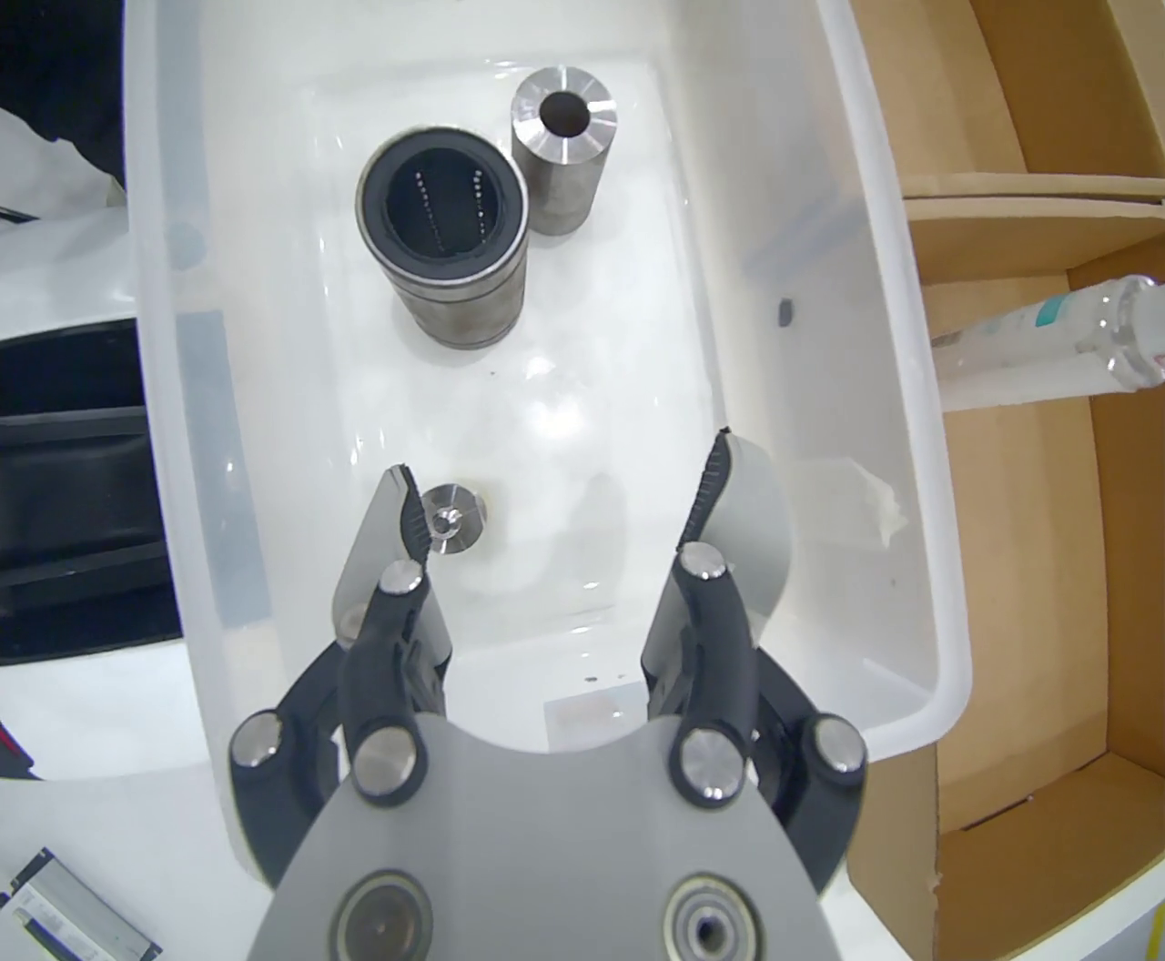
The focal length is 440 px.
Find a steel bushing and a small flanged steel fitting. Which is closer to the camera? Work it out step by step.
Steel bushing: at (562, 150), depth ≈ 15.0 cm
Small flanged steel fitting: at (452, 522), depth ≈ 18.0 cm
Comparison: 15.0 < 18.0
Closer to the camera: steel bushing
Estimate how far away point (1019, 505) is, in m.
0.225
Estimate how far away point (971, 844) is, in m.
0.213
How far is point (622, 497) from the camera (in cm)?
20.5
